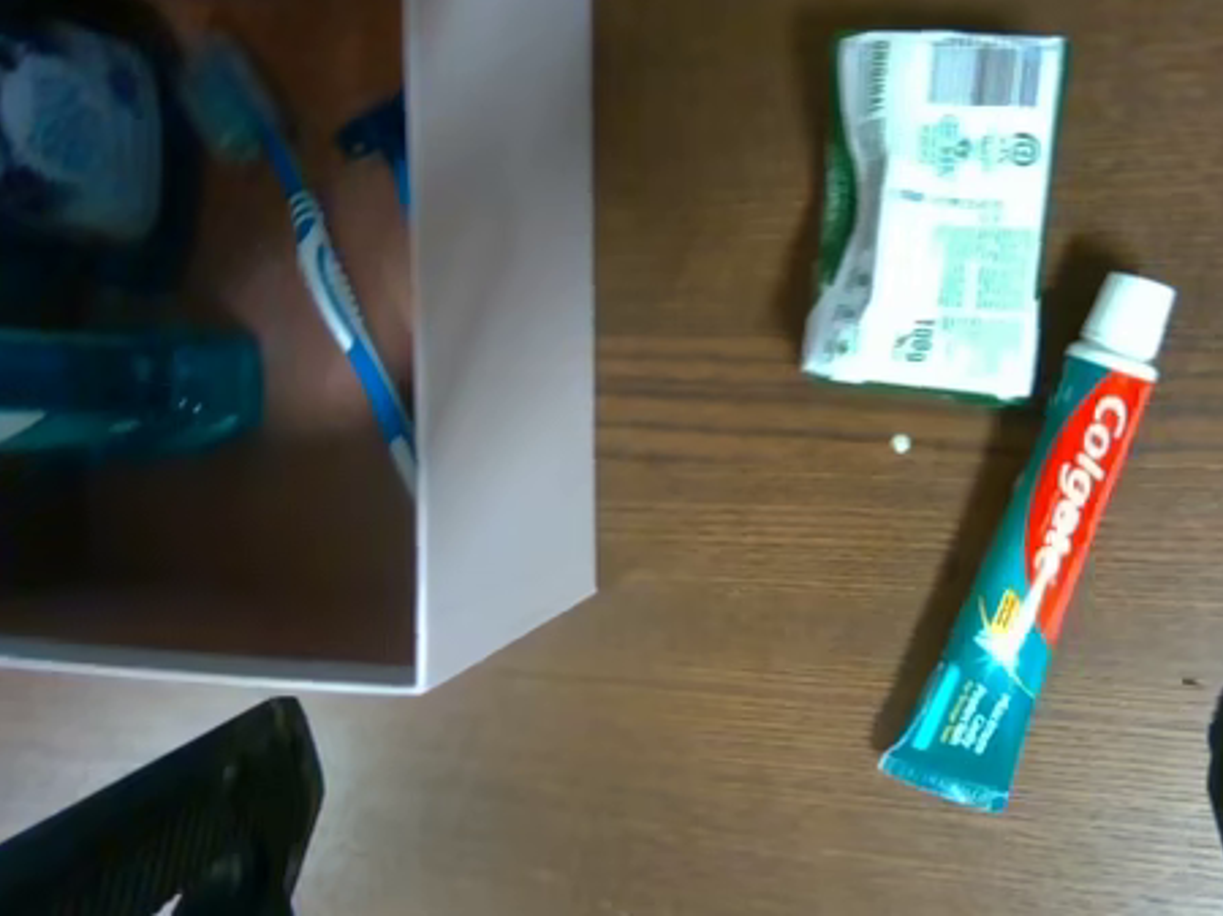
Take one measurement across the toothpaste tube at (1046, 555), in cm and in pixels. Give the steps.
Actual span ≈ 14.2 cm
Edge pixels: (938, 794), (1168, 290)
Span in pixels = √((1168 − 938)² + (794 − 290)²) = 554 px
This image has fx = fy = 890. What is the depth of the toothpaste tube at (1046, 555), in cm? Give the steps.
Depth = focal length × actual span / span in pixels = 890 × 14.2 / 554 = 22.8 cm
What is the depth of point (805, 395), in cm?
25.0
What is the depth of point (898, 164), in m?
0.213
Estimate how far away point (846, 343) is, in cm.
21.8
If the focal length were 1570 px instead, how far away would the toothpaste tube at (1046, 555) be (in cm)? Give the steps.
Depth = focal length × actual span / span in pixels = 1570 × 14.2 / 554 = 40.2 cm
